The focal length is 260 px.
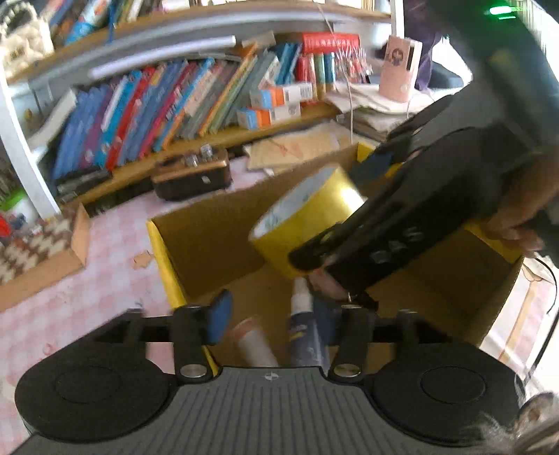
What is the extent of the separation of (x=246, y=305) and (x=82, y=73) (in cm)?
63.3

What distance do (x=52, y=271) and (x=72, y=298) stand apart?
6.5cm

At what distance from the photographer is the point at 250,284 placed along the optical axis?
289 mm

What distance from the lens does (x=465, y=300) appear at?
0.213 meters

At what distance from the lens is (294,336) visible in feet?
0.666

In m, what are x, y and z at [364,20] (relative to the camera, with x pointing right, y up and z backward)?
(0.279, 0.625, -0.543)

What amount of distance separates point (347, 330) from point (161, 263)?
0.131m

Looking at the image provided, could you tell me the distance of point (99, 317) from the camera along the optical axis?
265 millimetres

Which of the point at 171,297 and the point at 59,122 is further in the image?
the point at 59,122

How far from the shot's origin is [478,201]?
0.223ft

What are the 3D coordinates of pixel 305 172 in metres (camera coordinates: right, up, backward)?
(0.035, 0.061, -0.257)

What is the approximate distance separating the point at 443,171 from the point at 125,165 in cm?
57.5

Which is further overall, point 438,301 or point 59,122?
point 59,122

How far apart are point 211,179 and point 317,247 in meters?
0.310

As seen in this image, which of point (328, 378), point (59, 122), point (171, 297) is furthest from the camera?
point (59, 122)

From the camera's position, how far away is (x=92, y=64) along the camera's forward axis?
1.310ft

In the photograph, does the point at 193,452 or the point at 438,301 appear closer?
the point at 193,452

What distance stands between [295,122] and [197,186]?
0.298 m

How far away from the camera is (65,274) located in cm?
31.1

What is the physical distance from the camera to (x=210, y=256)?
0.833 feet

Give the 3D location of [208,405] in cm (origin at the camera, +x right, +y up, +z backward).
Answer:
(-1.4, -3.8, -4.8)

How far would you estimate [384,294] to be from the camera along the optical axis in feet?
0.849

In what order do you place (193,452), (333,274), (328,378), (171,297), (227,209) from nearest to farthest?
1. (193,452)
2. (328,378)
3. (333,274)
4. (171,297)
5. (227,209)
